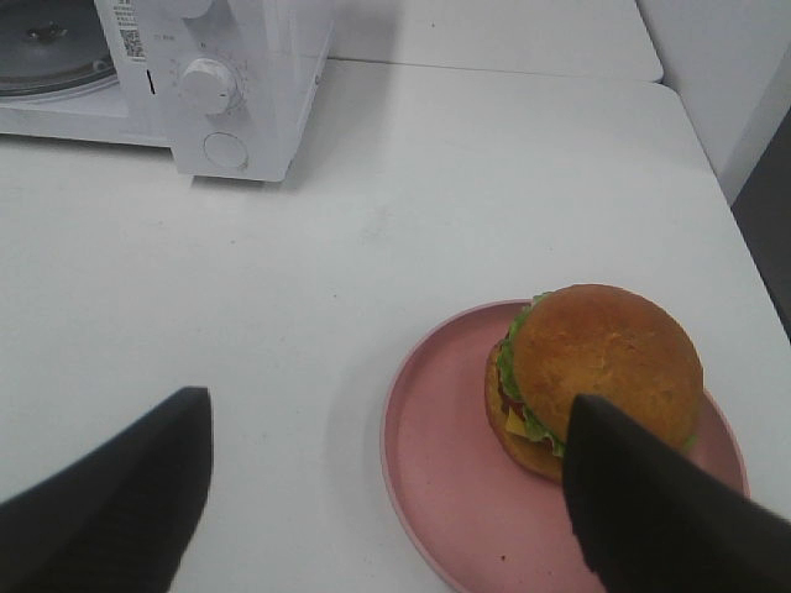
(1) Along the approach direction, how far is the burger at pixel (600, 378) past the fingertips (inches)? Leave out the unit.
Solution: 6.5
(2) Operator question: is the plate at pixel (433, 433) on the right of the gripper?
Solution: Yes
(3) Along the line the hand is pointing, how far ahead of the fingertips does the plate at pixel (433, 433) lie (inches)? Leave out the unit.
Solution: 8.6
(4) Where does the burger at pixel (600, 378) sit, left or right, with respect to the gripper?
Solution: right
